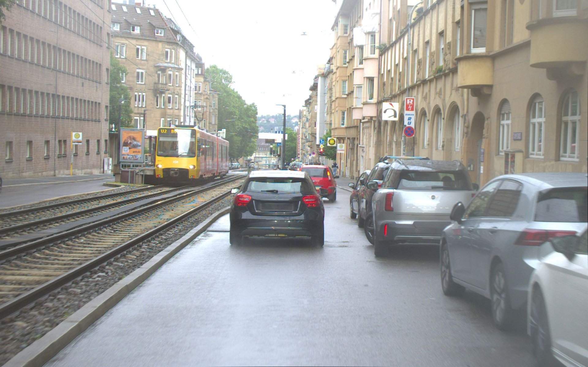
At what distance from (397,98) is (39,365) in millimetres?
60796

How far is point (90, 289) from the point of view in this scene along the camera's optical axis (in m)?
12.7

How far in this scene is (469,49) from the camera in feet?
114

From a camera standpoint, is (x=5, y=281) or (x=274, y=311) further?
(x=5, y=281)

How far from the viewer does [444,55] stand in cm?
4570

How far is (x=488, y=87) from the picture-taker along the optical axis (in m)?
34.3

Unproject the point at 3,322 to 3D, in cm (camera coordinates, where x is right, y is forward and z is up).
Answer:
(-268, 976, -132)

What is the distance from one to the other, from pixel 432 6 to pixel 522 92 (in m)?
21.3

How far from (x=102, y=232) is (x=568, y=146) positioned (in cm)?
1127

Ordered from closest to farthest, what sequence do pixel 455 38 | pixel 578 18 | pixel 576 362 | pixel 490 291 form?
pixel 576 362 < pixel 490 291 < pixel 578 18 < pixel 455 38

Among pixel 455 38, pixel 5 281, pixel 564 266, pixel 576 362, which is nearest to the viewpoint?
pixel 576 362

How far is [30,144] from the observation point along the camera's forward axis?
65518 millimetres

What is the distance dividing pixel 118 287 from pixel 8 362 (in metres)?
4.86

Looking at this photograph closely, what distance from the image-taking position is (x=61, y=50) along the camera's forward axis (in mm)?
74657

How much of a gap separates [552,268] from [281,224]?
11104mm

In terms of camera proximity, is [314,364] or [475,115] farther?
[475,115]

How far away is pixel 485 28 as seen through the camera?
33777mm

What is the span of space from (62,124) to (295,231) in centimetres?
5839

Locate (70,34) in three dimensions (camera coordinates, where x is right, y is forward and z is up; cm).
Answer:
(-1610, 7635, 1055)

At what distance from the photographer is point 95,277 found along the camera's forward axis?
45.5 ft

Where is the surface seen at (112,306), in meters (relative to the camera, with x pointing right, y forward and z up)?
(-1.79, 10.48, -1.26)

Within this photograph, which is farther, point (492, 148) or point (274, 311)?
point (492, 148)

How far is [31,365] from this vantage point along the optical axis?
7403 mm
